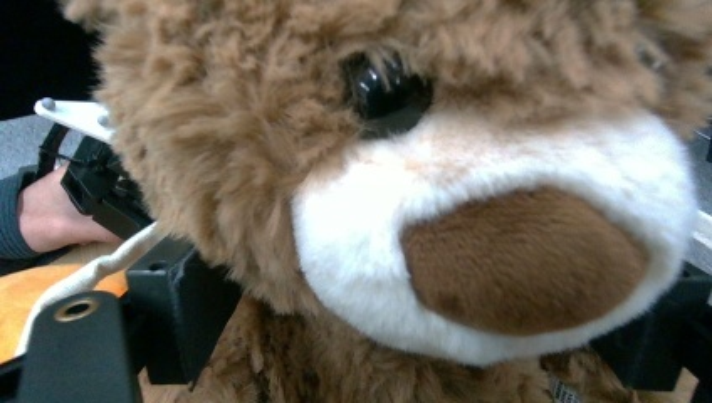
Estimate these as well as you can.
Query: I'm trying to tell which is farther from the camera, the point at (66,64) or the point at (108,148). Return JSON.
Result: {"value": "point at (66,64)"}
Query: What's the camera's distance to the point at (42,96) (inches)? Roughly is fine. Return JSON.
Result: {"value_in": 42}
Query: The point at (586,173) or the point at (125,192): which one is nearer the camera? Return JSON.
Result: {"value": "point at (586,173)"}
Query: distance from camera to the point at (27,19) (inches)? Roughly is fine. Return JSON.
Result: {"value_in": 35}
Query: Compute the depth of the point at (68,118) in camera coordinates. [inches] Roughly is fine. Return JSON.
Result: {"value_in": 9}
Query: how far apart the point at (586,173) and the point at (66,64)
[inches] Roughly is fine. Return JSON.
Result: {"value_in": 52}
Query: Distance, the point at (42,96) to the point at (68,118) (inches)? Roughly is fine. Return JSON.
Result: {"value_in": 45}
